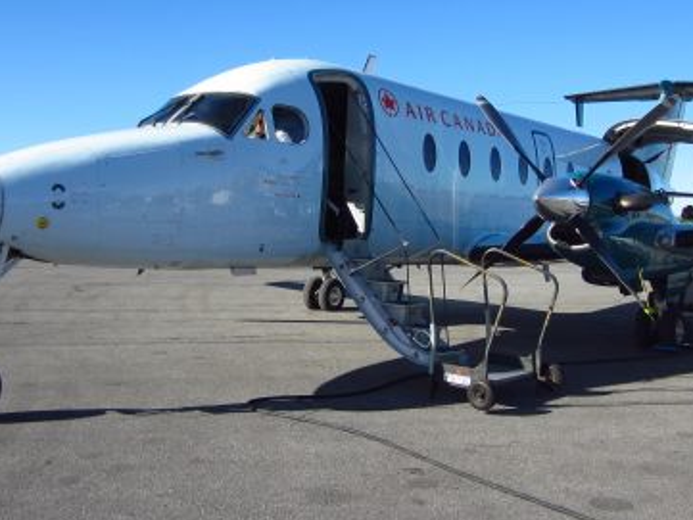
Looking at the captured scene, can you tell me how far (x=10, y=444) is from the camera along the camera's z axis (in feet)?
21.5

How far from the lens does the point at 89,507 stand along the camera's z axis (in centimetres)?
513

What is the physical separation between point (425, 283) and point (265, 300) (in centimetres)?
580

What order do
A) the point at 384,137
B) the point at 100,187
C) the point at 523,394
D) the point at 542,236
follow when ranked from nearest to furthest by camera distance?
the point at 100,187 → the point at 523,394 → the point at 384,137 → the point at 542,236

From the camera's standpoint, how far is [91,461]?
6.13 m

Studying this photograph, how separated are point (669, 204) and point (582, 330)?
3.43m

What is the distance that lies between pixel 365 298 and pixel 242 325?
5011mm

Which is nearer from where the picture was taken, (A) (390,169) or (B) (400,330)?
(B) (400,330)

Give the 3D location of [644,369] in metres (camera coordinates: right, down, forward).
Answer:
(4.04, 1.48, 10.73)

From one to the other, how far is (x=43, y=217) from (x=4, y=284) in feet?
48.9

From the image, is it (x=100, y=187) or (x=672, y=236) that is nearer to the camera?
(x=100, y=187)

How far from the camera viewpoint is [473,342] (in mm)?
12483

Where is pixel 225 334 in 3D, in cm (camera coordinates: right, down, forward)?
(-197, 122, 1280)

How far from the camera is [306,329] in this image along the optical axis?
13.7 meters

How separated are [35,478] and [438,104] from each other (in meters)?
8.59

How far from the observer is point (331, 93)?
1110 centimetres

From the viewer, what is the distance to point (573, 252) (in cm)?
1044

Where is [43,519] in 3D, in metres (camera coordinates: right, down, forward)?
(-1.89, 1.61, 4.91)

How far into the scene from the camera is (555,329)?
14878 mm

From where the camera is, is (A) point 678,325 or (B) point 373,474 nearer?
(B) point 373,474

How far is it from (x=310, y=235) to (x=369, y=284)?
97 centimetres

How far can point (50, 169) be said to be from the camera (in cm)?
733

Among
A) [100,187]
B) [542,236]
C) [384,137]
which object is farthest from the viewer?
[542,236]
